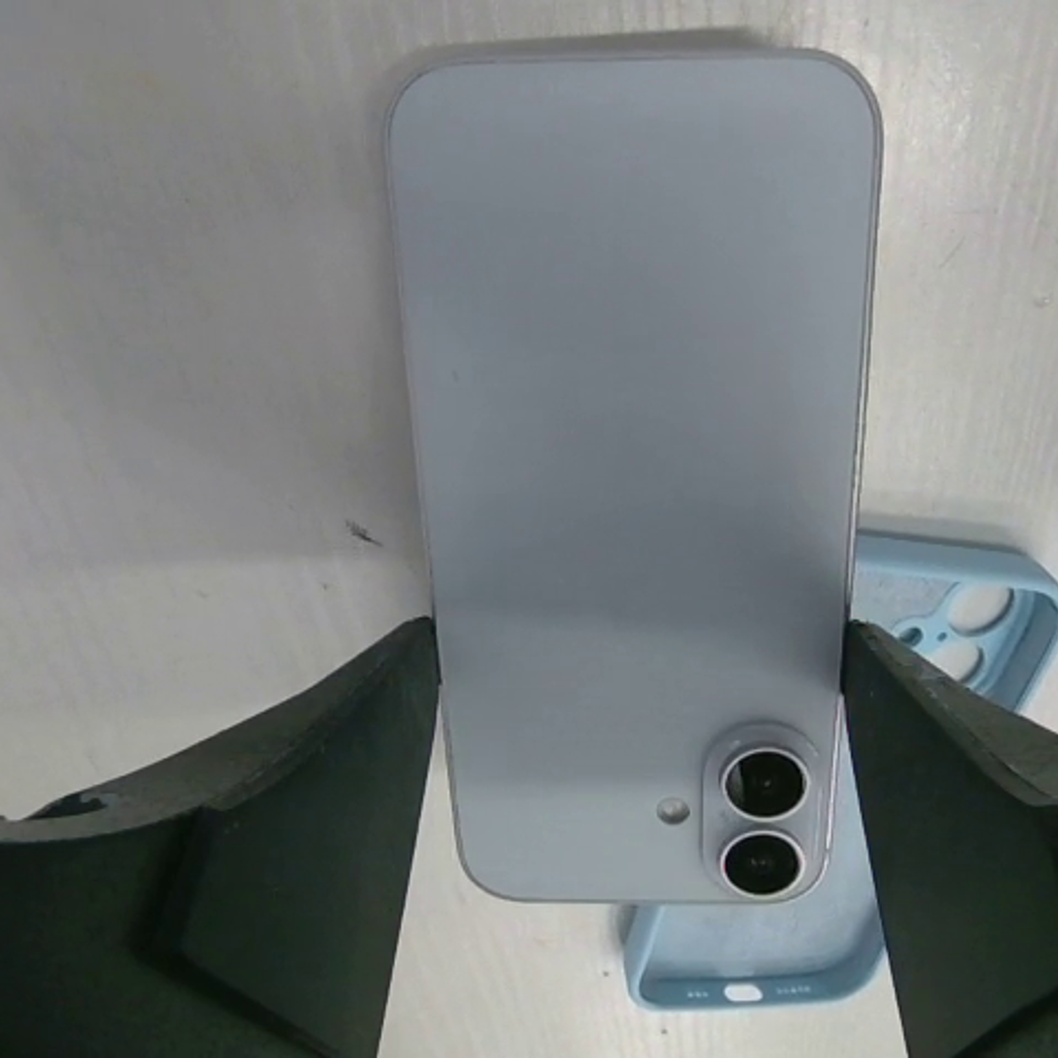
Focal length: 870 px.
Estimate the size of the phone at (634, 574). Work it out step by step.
Actual size ≈ 14.1 cm
Edges: (634, 56), (634, 900)
Size in the image = 900 - 56 = 844 px
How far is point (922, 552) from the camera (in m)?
0.183
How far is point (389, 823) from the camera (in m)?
0.117
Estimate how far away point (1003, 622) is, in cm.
20.1
